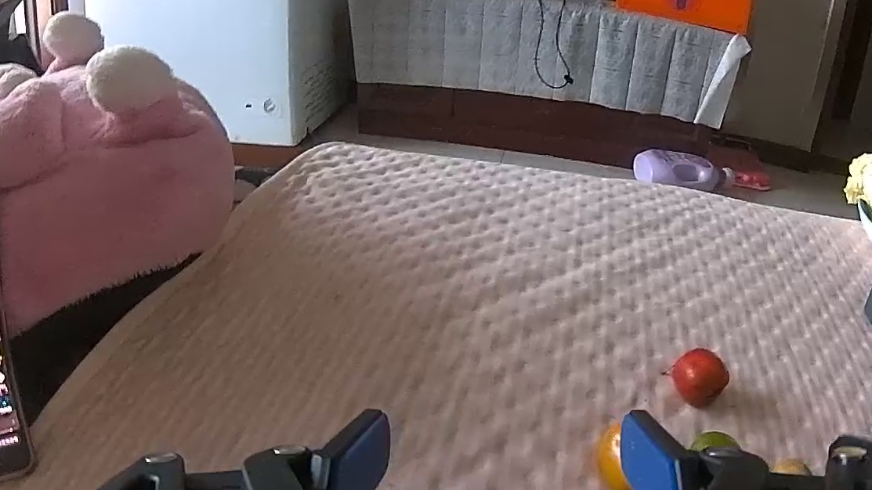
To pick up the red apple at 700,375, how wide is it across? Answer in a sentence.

To grasp the red apple at 700,375, the gripper must open about 3.1cm.

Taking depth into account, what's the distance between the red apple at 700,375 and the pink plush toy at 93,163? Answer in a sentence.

The 3D distance between the red apple at 700,375 and the pink plush toy at 93,163 comes to 37.4cm.

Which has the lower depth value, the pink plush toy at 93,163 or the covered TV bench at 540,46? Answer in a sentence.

Checking the pink plush toy at 93,163 against the covered TV bench at 540,46, the one with less depth is the pink plush toy.

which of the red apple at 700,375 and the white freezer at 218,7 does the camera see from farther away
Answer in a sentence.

In terms of distance to the camera, between the red apple at 700,375 and the white freezer at 218,7 the larger belongs to the white freezer.

